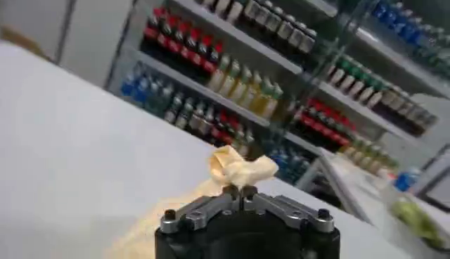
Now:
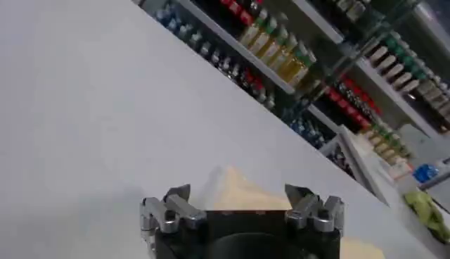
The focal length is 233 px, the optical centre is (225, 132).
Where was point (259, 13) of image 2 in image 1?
[220, 60]
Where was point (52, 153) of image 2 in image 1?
out of view
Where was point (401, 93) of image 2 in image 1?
[369, 107]
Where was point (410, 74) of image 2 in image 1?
[371, 88]
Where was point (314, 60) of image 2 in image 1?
[280, 92]
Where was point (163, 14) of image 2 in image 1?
[134, 76]
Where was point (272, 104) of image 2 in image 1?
[251, 139]
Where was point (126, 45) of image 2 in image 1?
[76, 129]
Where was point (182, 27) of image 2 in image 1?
[153, 84]
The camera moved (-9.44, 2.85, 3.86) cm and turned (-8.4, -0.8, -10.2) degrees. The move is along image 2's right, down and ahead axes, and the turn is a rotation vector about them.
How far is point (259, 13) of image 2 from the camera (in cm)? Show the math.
Same point in image 1: (220, 60)
Lens distortion: small
Without the rotation = (220, 60) rotated by (8.4, 0.8, 10.2) degrees = (240, 21)
Shift in x = 240 - 259 = -19 px
Pixels from centre = 240 - 225 = 15 px
Depth = (focal length * move right - pixels from centre * move ahead) / shift = (233 * (-9.44) - 15 * 3.86) / (-19) = (-2199.52 - 57.9) / (-19) = -2257.42 / (-19) = 118.8 cm
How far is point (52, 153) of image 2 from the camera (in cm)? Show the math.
Same point in image 1: out of view, so can't triangulate
Depth: about 19.7 cm
